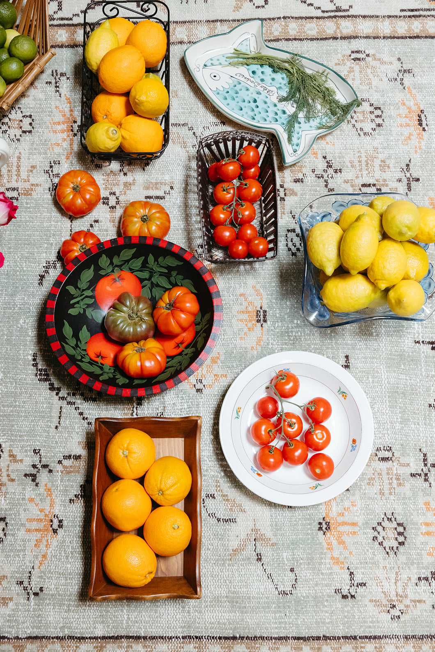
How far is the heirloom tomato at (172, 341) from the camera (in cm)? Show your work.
Opposite edges: (154, 338), (195, 329)
True span ~ 9.4 cm
Span in pixels = sqrt((195 - 154)**2 + (338 - 329)**2) = 42 px
Focal length ~ 430 px
Distance = focal length * true span / span in pixels = 430 * 9.4 / 42 = 96.2 cm
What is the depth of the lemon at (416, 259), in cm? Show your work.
Opposite edges: (415, 243), (416, 281)
True span ~ 7.6 cm
Span in pixels = sqrt((416 - 415)**2 + (281 - 243)**2) = 38 px
Distance = focal length * true span / span in pixels = 430 * 7.6 / 38 = 86.0 cm
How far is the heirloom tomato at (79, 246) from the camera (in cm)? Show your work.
Opposite edges: (61, 256), (94, 233)
True span ~ 10.0 cm
Span in pixels = sqrt((94 - 61)**2 + (256 - 233)**2) = 40 px
Distance = focal length * true span / span in pixels = 430 * 10.0 / 40 = 107.5 cm
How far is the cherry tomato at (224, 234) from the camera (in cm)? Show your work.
Opposite edges: (213, 235), (236, 235)
True span ~ 5.6 cm
Span in pixels = 236 - 213 = 23 px
Distance = focal length * true span / span in pixels = 430 * 5.6 / 23 = 104.7 cm
